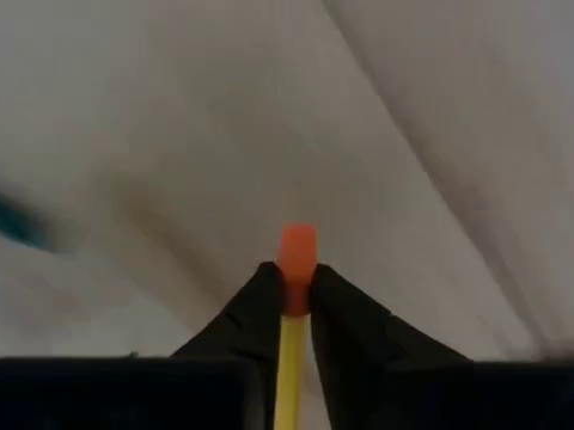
<question>lateral delta fingertips to the yellow pencil near (291, 346)
Measure in mm.</question>
<answer>3mm to the left.</answer>
<question>What depth would a depth sensor at the camera report for the yellow pencil near (291, 346)?
a) 101mm
b) 198mm</question>
<answer>a</answer>
